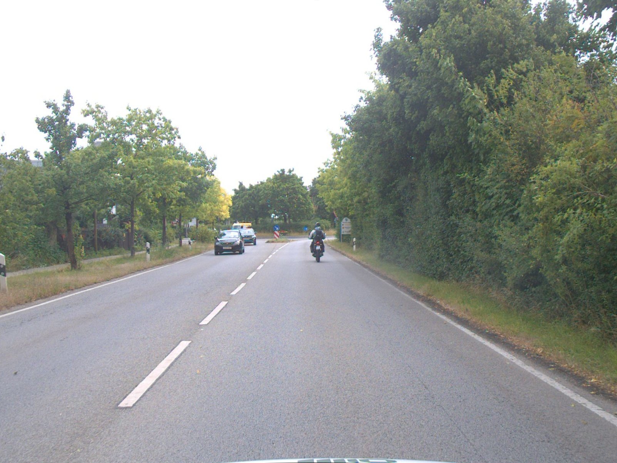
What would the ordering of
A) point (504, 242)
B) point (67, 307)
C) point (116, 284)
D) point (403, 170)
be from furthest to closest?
point (403, 170), point (116, 284), point (67, 307), point (504, 242)

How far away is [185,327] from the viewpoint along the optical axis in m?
9.48

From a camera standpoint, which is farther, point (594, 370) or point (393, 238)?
point (393, 238)

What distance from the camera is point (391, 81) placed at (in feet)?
54.5

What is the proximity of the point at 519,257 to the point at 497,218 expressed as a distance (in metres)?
2.05

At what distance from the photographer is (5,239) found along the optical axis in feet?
57.3

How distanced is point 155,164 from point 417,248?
16.7m

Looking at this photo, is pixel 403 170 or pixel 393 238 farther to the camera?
pixel 393 238

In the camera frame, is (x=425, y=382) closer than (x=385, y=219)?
Yes

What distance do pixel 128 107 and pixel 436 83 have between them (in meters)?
22.9

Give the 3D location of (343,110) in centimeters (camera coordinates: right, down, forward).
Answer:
(122, -401, 2161)

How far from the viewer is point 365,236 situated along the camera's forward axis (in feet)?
140

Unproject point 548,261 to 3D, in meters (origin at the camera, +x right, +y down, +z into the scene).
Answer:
(3.30, 0.39, 8.52)

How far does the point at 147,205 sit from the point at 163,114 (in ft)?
30.6

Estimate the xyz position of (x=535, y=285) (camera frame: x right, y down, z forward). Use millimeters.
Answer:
(4250, 958, 11603)

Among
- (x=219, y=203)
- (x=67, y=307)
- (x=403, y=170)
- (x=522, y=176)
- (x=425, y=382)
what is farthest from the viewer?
(x=219, y=203)

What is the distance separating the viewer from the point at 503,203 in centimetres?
1195

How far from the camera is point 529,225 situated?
10187 mm

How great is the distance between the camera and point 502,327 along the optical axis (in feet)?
31.2

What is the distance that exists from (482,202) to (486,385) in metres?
7.51

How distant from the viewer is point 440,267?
17699 millimetres

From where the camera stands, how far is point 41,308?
42.2 feet

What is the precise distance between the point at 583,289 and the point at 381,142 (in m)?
12.6
